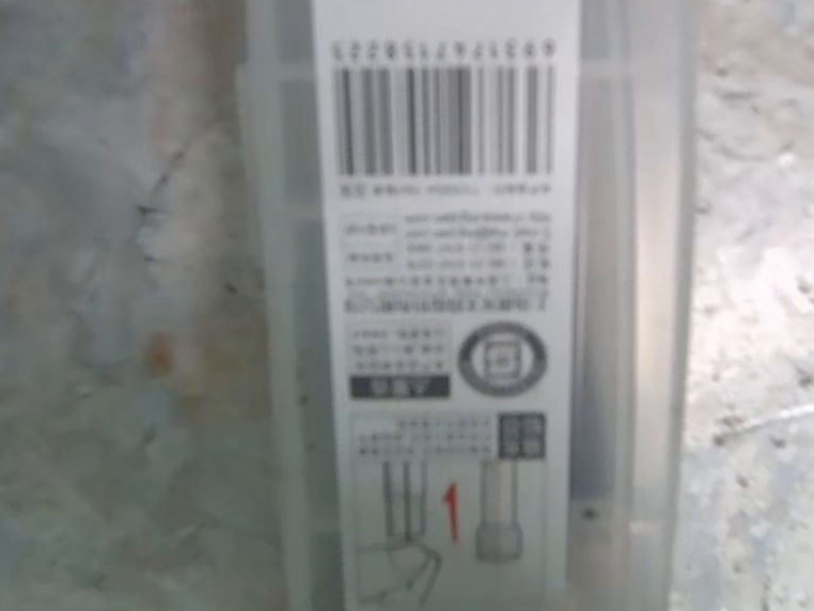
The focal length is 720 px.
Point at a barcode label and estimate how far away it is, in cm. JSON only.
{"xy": [454, 119], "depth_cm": 7.0}
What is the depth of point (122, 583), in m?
0.097
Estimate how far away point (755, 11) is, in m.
0.084
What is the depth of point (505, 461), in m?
0.076
